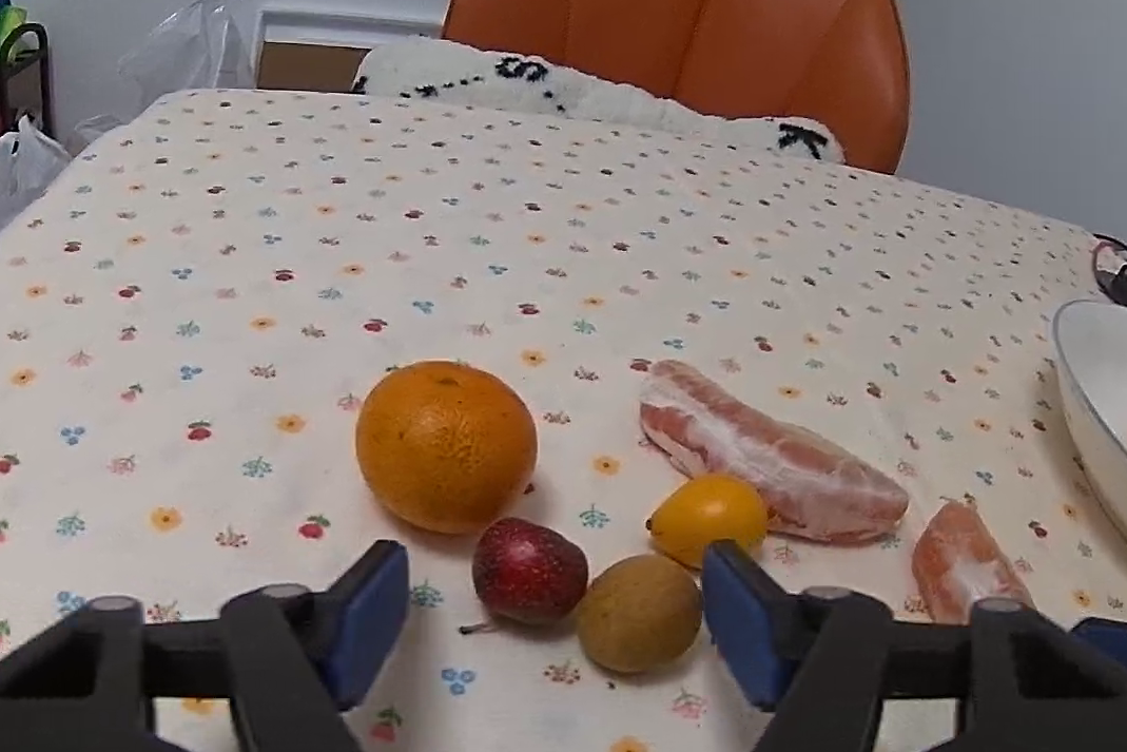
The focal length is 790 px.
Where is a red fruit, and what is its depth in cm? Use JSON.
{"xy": [531, 574], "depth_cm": 15.8}
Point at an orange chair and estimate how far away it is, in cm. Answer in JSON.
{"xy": [679, 20], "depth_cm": 76.6}
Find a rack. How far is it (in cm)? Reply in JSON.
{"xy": [45, 84], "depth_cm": 138.9}
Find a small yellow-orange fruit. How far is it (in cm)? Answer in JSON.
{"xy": [711, 516], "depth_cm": 18.6}
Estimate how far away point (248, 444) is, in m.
0.20
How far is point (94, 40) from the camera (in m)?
1.38
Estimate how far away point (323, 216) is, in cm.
30.6
